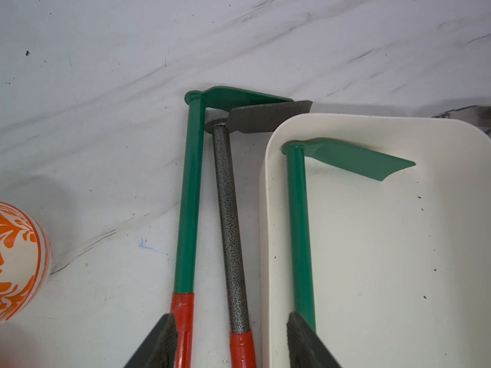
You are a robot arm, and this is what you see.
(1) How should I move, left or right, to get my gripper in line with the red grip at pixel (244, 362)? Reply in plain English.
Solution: Pretty sure it's right.
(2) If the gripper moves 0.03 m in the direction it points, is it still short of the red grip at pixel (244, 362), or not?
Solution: Yes
